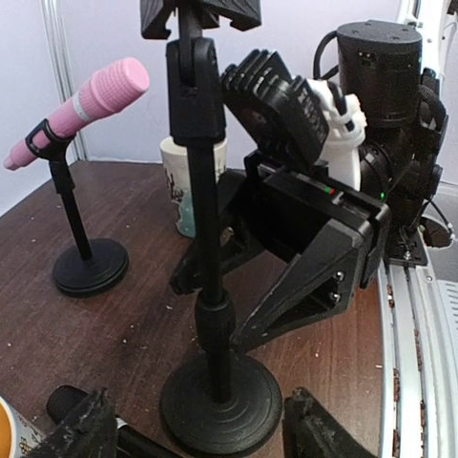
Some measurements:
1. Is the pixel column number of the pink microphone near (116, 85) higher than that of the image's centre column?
no
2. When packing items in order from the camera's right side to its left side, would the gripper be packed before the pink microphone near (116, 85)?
yes
